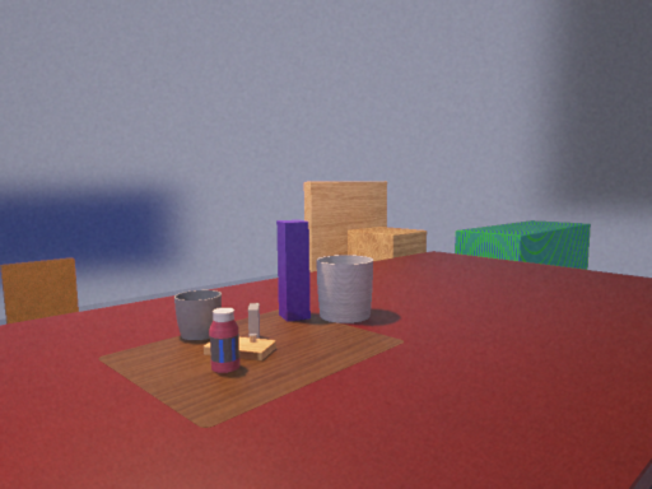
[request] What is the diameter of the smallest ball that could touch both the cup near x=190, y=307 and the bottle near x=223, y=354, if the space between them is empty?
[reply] 11.3 cm.
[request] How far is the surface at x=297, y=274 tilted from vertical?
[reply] 0 deg.
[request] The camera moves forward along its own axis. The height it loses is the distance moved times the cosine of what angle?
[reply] 82 deg.
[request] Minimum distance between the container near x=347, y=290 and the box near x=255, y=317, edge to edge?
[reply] 14.6 cm.
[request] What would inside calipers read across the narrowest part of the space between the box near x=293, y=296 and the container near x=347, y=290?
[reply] 1.7 cm.
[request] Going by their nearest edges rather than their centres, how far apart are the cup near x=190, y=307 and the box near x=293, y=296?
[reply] 12.9 cm.
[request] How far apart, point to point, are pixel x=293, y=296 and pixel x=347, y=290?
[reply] 10.9 cm.
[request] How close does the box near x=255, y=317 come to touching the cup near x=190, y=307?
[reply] 5.6 cm.
